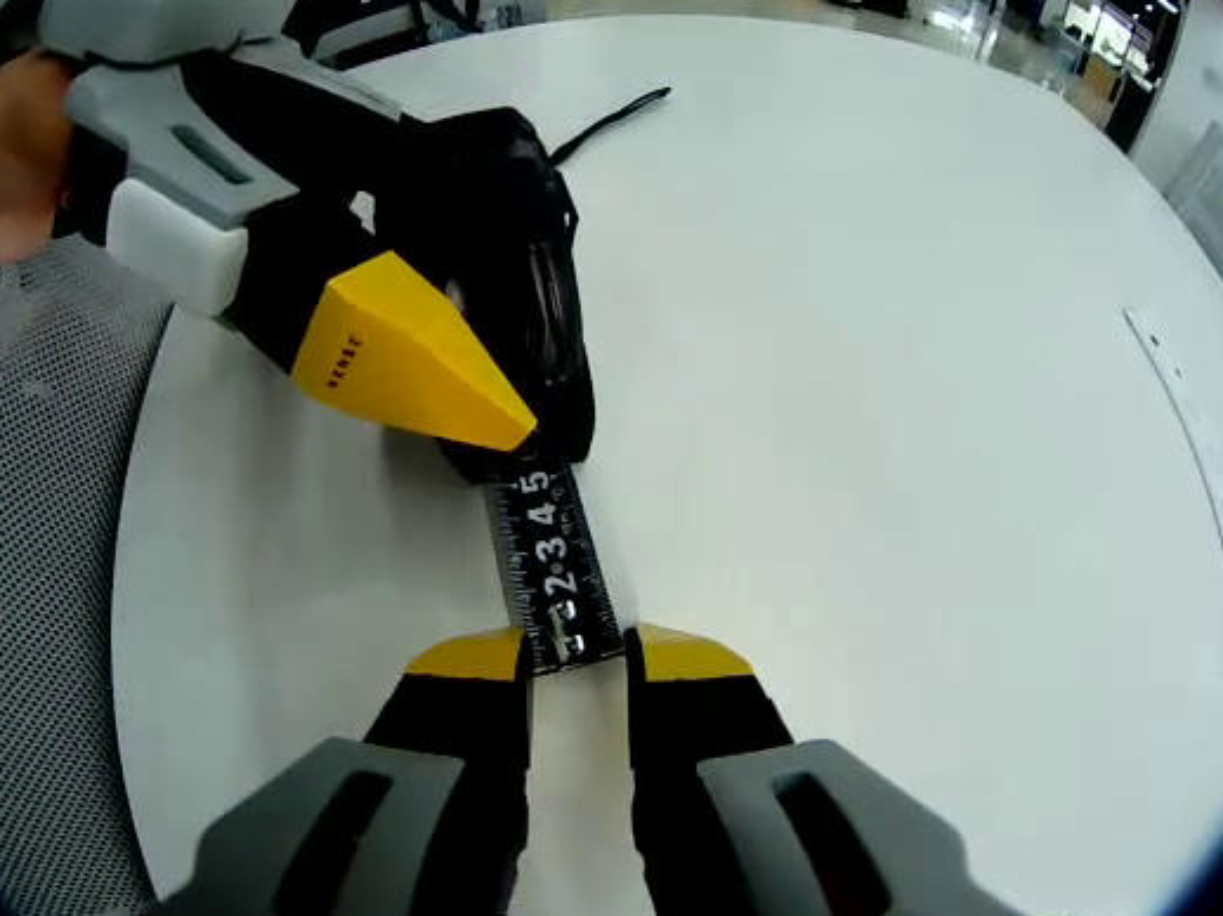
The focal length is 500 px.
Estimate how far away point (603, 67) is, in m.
0.314
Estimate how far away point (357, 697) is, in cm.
11.7
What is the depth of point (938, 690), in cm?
10.1
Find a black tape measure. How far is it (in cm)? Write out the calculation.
Position in the image: (548, 558)
Edges: (501, 574), (594, 547)
Apparent size = √((594 - 501)² + (574 - 547)²) = 97 px
True size ≈ 2.4 cm
Depth = focal length × true size / apparent size = 500 × 2.4 / 97 = 12.4 cm
